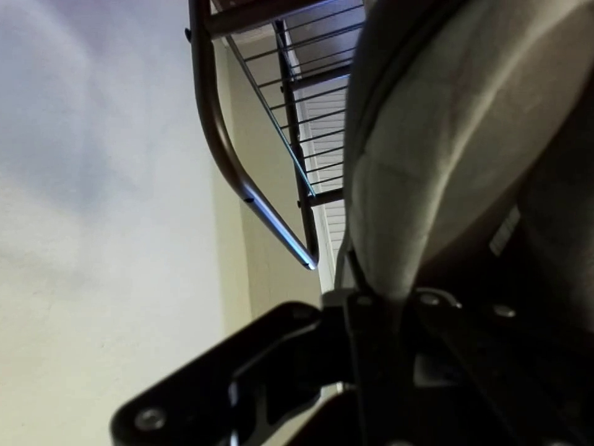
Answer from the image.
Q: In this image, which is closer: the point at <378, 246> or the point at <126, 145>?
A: The point at <378, 246>
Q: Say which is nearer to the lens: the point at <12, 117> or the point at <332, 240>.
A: The point at <12, 117>
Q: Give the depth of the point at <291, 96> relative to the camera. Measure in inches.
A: 23.9 in
